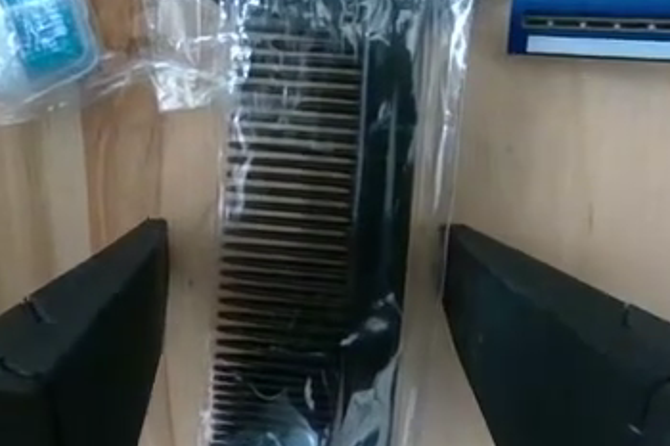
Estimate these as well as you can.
1. Estimate the gripper-frame move that brings the fingertips to the blue-handled razor near 663,16. Answer in mm.
54 mm to the right, 43 mm up and 0 mm forward in the gripper frame.
